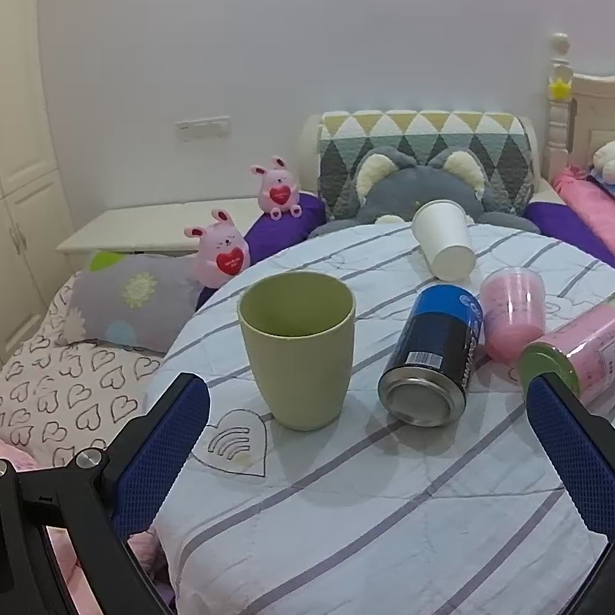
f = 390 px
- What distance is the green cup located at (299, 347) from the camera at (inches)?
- 9 in
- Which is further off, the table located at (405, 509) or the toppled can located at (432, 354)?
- the toppled can
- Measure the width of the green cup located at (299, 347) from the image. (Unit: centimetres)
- 7 cm
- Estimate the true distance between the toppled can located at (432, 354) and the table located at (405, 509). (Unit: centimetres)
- 11 cm
